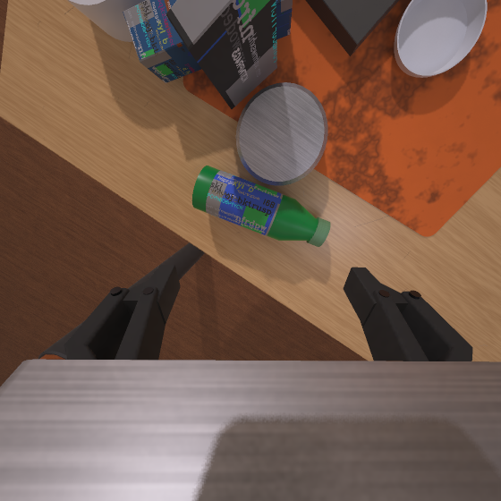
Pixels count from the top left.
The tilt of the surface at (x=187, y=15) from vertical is 90°.
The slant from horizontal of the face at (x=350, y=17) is 0°.
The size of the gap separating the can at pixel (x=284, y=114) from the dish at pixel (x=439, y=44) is 7 cm.
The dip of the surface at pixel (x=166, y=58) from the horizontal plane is 90°.
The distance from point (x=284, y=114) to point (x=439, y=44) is 14 cm.
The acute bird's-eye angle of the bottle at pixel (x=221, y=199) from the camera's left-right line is 20°.
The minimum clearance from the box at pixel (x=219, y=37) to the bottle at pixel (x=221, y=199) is 6 cm.
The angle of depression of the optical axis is 68°.
